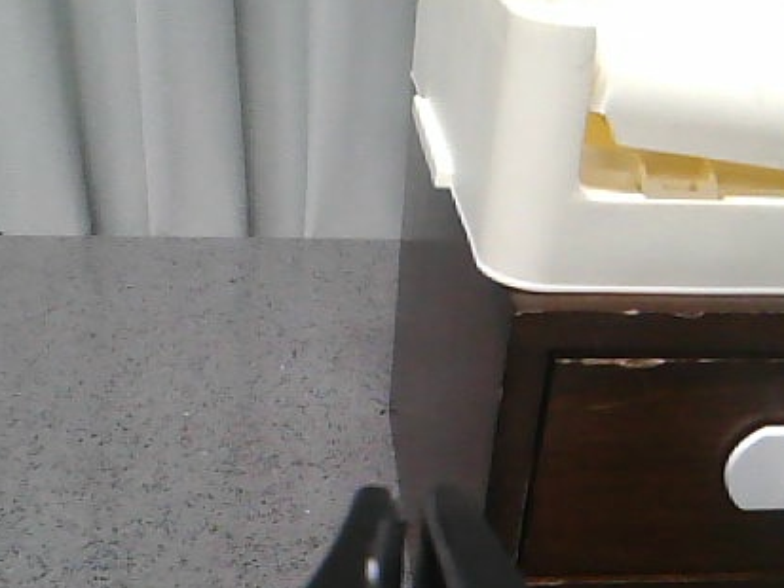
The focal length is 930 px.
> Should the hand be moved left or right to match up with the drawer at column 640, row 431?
The drawer at column 640, row 431 lies to the gripper's right.
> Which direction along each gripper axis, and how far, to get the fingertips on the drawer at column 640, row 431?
Shift 6.6 cm right, 6.0 cm down and 13.8 cm forward.
